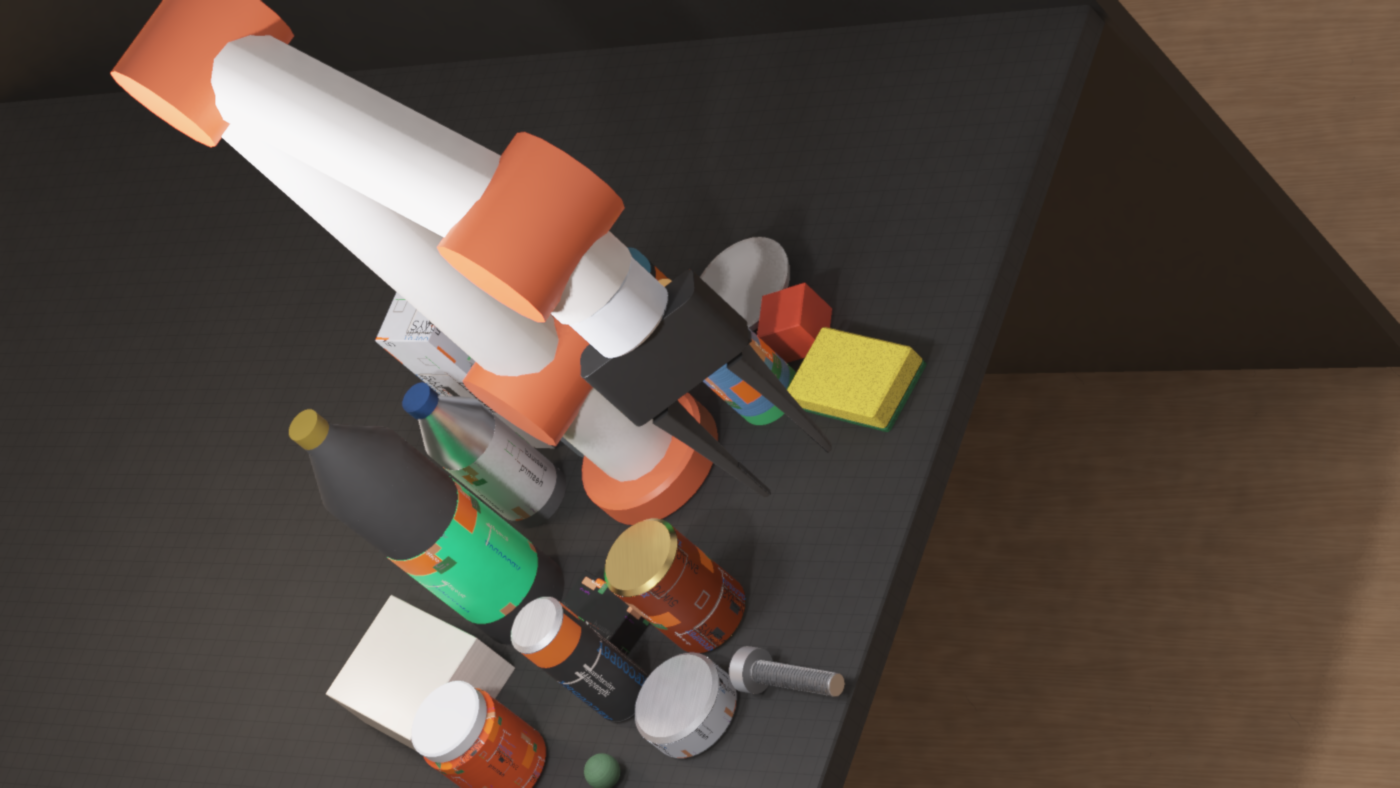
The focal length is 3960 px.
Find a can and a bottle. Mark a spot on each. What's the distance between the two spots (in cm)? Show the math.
Can: pixel (685, 705), depth: about 327.7 cm
Bottle: pixel (487, 456), depth: about 348.6 cm
Offset across the image: about 26.8 cm
Depth offset = 348.6 - 327.7 = 20.9 cm
Total distance = sqrt(offset across the image^2 + depth offset^2) = sqrt(26.8^2 + 20.9^2) = 34.0 cm
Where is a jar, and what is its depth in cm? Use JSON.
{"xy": [476, 739], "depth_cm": 332.8}
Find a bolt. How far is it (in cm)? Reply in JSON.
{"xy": [766, 672], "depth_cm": 325.5}
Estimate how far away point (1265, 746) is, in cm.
375.5
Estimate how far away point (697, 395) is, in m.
3.522
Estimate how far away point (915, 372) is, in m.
3.364
